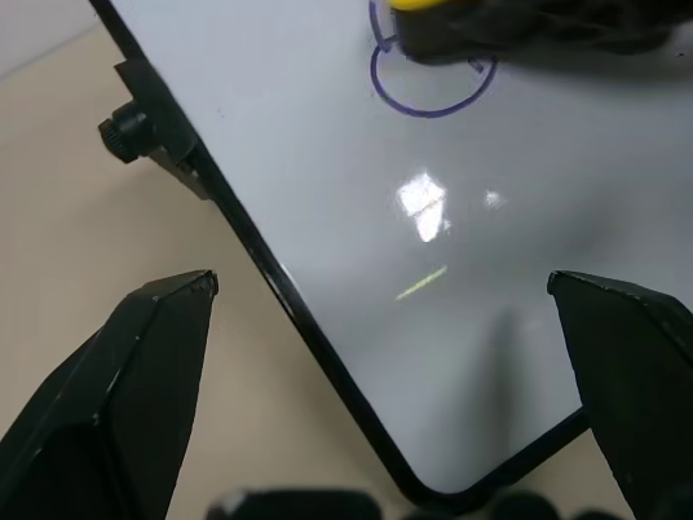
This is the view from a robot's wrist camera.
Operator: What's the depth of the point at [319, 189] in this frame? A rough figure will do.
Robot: 0.13 metres
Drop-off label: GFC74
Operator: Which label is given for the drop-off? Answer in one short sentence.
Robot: The drop-off label is GFC74.
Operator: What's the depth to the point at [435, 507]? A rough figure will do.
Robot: 0.11 metres
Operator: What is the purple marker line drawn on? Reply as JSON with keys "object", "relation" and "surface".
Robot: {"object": "purple marker line", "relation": "on", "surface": "whiteboard"}
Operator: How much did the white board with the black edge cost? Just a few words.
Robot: Can't tell from the photo.
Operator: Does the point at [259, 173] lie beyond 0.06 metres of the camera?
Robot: Yep
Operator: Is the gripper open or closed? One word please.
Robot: Open
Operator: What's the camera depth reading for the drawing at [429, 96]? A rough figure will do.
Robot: 0.13 metres
